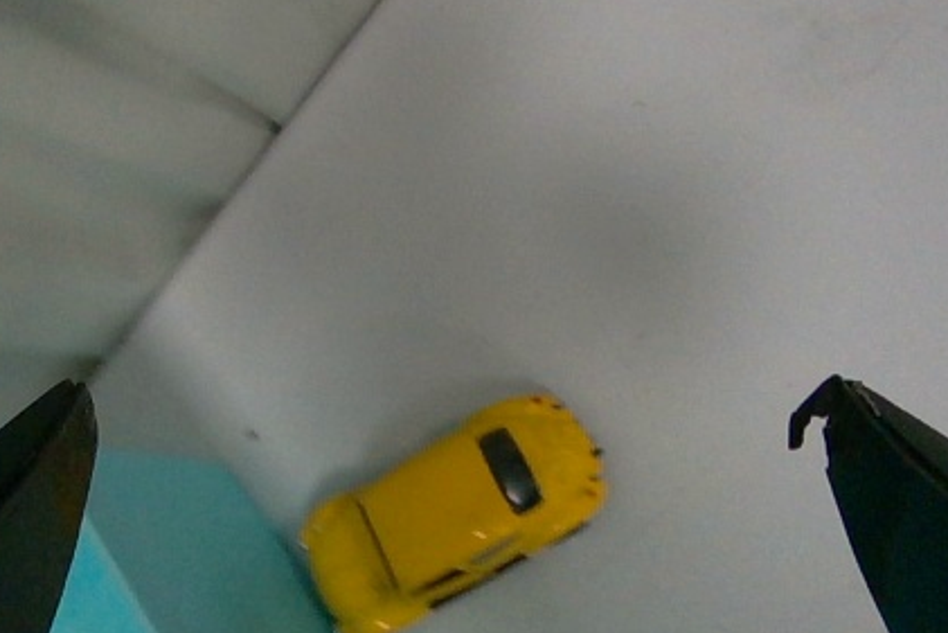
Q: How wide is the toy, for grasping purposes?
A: 1.8 in.
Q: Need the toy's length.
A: 4.0 in.
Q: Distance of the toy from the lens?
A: 10.6 in.
